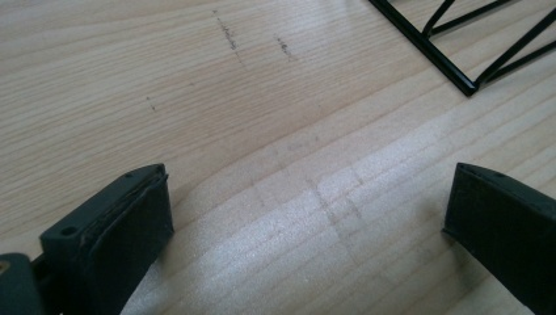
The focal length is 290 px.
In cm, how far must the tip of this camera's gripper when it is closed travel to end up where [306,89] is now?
3.8

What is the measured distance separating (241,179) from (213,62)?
5.9 cm

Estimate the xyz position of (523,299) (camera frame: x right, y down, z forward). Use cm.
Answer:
(5.6, 3.3, 6.5)

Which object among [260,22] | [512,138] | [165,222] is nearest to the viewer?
[165,222]

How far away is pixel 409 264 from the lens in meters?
0.092

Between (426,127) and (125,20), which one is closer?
(426,127)

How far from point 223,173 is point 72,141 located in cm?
6.4

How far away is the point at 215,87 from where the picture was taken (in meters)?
0.124

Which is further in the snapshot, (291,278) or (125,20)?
(125,20)

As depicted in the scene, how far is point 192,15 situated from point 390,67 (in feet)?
0.328

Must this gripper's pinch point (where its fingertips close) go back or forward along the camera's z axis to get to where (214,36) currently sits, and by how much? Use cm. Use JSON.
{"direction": "forward", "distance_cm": 2.3}

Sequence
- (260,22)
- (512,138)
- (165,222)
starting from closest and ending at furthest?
1. (165,222)
2. (512,138)
3. (260,22)

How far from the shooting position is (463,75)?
0.121 meters

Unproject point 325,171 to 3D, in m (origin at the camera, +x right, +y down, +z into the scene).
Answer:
(0.018, 0.005, 0.107)

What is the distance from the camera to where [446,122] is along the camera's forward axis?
11.5 cm

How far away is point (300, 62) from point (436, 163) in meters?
0.071

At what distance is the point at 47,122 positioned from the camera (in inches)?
4.62

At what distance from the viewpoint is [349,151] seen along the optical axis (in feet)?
0.361

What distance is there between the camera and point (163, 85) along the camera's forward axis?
0.409ft

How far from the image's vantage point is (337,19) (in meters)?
0.141

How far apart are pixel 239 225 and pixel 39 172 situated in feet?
0.263

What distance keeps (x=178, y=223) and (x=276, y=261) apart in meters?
0.036

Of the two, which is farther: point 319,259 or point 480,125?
point 480,125

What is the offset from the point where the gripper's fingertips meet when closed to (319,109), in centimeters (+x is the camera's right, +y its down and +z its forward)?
(0.7, -2.7, 0.5)

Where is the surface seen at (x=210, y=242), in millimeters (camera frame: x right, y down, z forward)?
(-23, 29, 96)

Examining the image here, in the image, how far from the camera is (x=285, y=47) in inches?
5.24

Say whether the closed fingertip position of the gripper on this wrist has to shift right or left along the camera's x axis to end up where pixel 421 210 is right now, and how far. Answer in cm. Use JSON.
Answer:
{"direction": "right", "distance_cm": 4.1}
